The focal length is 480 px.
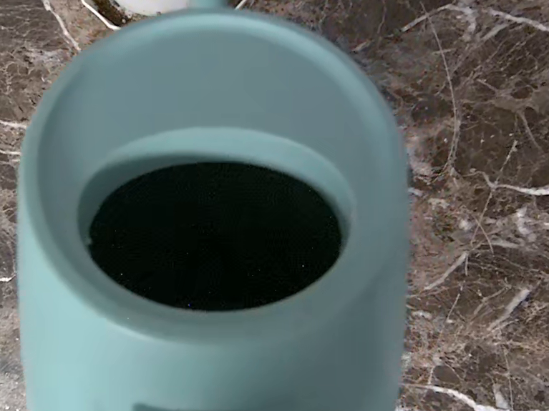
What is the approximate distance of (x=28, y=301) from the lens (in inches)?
3.22

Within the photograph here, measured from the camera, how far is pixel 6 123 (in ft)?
1.21

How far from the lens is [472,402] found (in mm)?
389

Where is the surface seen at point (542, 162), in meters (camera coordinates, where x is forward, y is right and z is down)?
(0.405, 0.203, -0.029)

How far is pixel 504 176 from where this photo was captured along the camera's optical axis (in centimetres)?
40.1

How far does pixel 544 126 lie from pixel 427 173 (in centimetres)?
9.5

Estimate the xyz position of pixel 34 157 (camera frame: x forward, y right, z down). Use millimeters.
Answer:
(81, -43, -8)

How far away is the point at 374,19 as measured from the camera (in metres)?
0.40

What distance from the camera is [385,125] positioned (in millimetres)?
96

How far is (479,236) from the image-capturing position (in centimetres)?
39.7

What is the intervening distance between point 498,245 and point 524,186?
47mm

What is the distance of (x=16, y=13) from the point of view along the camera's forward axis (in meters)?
0.37

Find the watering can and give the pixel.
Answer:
(205, 349)
